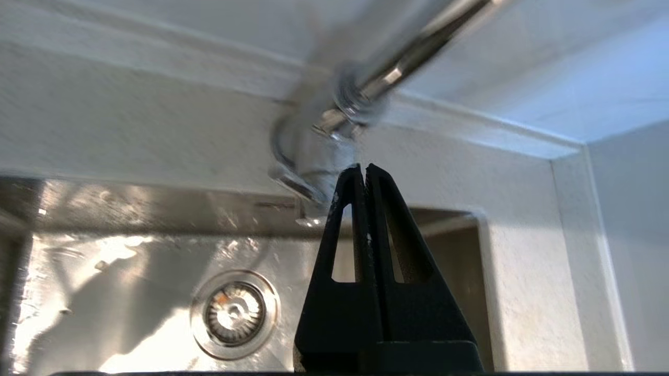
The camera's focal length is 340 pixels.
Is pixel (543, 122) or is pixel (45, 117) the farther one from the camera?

pixel (543, 122)

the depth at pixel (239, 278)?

48.1 centimetres

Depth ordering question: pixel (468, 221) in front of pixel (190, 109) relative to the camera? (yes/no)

no

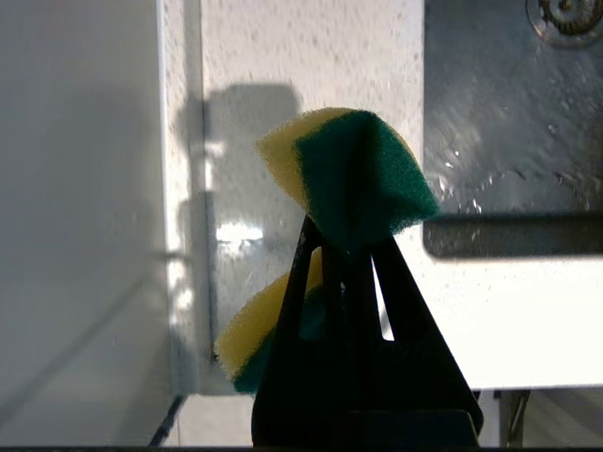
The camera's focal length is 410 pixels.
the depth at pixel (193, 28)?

26.9 centimetres

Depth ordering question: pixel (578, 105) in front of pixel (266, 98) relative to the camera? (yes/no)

no

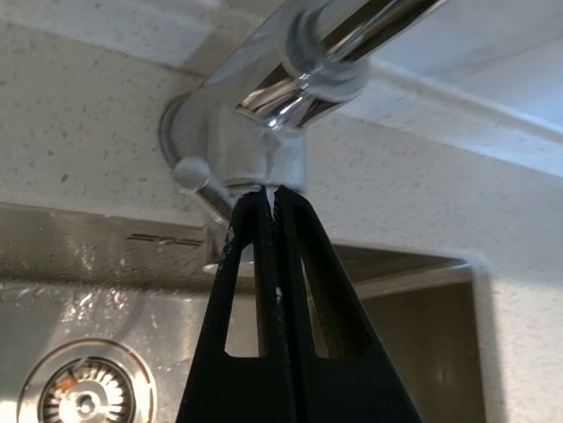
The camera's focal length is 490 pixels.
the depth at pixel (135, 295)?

45.3 centimetres

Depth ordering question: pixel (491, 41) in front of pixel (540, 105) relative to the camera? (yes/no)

yes

